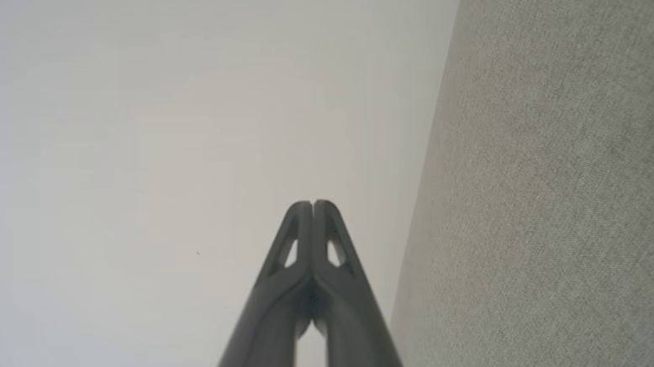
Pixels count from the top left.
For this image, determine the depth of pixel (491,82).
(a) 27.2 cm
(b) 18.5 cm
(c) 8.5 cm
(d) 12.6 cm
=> (a) 27.2 cm
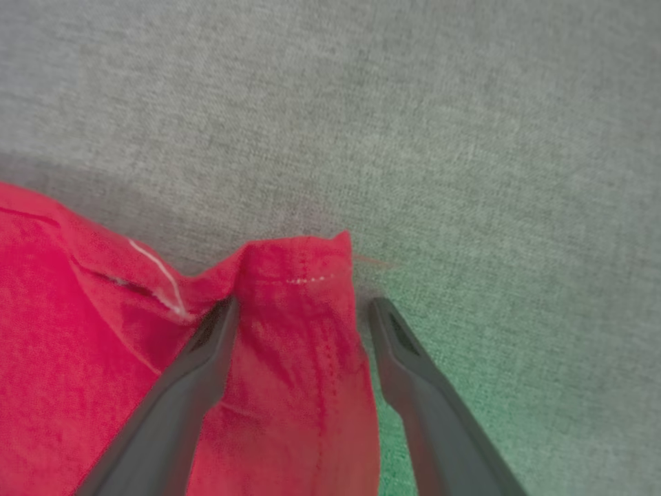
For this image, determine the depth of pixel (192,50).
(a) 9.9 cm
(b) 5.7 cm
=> (a) 9.9 cm
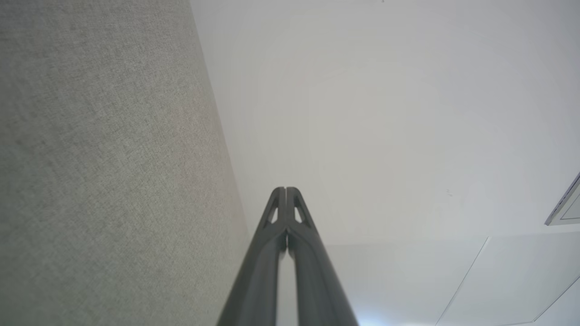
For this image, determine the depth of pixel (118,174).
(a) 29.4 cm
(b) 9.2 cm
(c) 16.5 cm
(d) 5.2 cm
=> (c) 16.5 cm
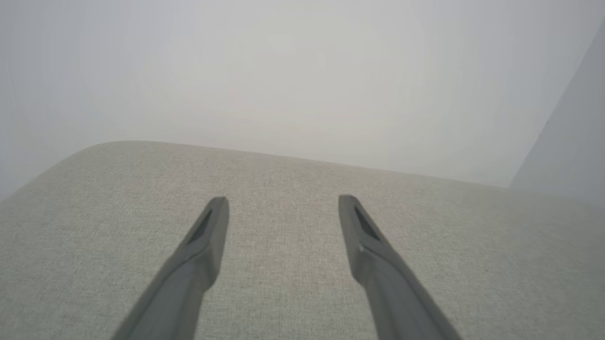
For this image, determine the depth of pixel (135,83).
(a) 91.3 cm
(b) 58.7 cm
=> (b) 58.7 cm
